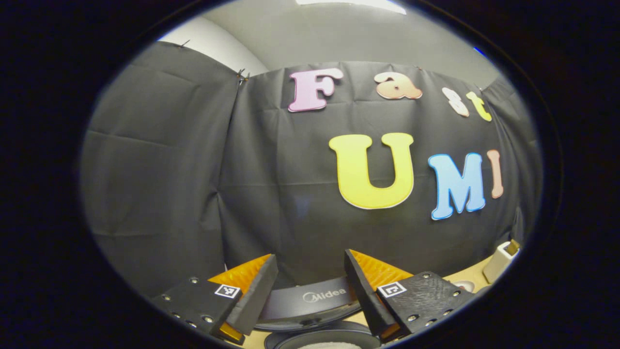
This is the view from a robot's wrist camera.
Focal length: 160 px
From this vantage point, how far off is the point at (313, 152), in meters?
Estimated at 0.621 m.
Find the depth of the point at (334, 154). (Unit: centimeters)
About 59.5 cm.
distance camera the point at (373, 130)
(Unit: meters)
I'd say 0.573 m.
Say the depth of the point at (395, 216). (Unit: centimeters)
It's about 48.2 cm away.
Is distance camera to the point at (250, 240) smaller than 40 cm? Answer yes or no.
No.
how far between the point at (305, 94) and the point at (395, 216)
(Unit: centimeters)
About 76.2 cm.
